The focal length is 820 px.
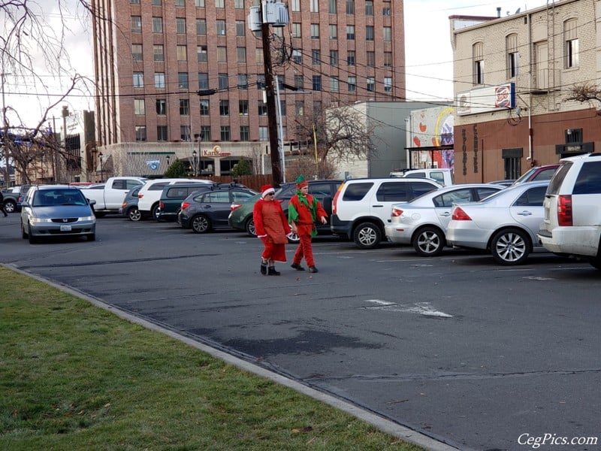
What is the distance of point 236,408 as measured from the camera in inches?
241

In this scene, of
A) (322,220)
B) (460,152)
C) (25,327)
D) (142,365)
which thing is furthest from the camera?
(460,152)

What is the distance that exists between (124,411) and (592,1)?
3619 cm

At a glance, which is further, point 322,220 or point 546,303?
point 322,220

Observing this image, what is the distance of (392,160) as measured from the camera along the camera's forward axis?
69500mm

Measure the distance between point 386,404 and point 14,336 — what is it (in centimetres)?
467

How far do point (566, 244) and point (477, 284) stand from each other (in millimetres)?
1531

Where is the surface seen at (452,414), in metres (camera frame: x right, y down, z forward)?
(1.12, 1.40, 6.07)

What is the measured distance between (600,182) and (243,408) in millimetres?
8737

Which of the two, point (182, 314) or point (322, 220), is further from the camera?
point (322, 220)

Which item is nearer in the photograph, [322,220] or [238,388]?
[238,388]

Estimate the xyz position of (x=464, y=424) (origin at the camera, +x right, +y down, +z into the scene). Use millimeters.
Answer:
(1161, 1405, 5809)

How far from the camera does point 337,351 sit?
27.9 ft

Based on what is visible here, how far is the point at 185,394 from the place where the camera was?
6539mm

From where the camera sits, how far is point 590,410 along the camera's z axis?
19.9 feet

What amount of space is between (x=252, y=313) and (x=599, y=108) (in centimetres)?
2945

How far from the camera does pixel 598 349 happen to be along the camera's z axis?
8219 mm

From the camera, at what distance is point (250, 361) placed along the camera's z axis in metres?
8.15

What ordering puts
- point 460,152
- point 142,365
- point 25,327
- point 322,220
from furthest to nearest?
point 460,152
point 322,220
point 25,327
point 142,365

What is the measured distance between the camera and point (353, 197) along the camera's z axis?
20797mm

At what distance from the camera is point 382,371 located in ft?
24.8

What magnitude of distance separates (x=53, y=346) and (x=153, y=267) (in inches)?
360

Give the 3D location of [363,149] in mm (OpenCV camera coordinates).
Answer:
(4768, -5738, 62438)
